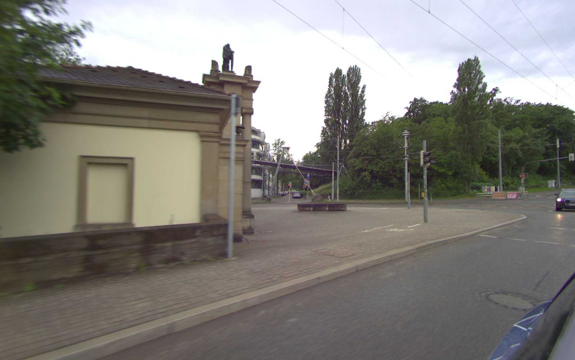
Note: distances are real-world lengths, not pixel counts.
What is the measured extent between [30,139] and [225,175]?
26.2 feet

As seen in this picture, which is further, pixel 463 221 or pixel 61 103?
pixel 463 221

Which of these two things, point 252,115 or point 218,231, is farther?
point 252,115

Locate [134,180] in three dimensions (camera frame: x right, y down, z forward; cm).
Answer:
(-384, 2, 742)

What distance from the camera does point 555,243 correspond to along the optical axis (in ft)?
24.0

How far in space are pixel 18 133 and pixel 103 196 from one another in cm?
213

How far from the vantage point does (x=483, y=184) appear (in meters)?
52.5

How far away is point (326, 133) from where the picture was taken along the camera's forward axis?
73.3m

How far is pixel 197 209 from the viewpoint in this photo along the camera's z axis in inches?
312

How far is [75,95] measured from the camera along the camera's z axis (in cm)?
682

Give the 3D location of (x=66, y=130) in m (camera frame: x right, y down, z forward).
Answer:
(-5.25, -1.14, 7.02)

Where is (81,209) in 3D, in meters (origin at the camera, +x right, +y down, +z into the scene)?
(-4.90, 0.66, 7.04)

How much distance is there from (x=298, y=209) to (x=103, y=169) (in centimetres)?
1889

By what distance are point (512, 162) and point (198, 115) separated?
7543 centimetres

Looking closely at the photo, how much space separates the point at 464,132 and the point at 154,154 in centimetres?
4988

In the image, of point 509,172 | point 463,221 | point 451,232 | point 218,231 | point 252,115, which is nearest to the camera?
point 451,232

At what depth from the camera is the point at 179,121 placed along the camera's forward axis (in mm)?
7758

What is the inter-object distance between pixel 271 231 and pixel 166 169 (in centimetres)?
989

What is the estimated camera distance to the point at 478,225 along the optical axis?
10.4 m

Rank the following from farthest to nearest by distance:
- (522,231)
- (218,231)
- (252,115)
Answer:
(252,115)
(218,231)
(522,231)

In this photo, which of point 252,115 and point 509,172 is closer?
point 252,115

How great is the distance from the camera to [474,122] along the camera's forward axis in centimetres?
4568

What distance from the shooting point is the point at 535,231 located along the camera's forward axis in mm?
9410
